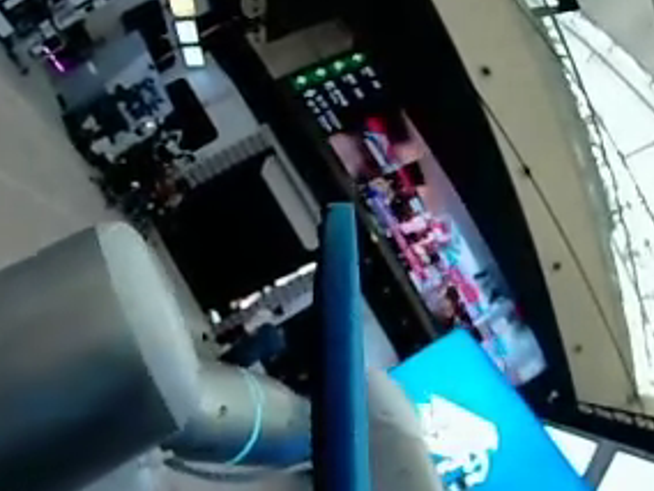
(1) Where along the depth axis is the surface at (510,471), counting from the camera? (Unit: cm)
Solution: Roughly 124.1 centimeters from the viewpoint.
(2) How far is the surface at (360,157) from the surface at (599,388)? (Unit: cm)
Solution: Somewhere around 501.3 centimeters.
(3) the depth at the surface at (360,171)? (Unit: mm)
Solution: Roughly 7730 millimeters.
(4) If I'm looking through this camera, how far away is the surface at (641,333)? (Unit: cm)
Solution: It's about 537.1 centimeters away.
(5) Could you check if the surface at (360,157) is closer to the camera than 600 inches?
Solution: yes
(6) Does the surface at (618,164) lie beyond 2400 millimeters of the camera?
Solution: yes
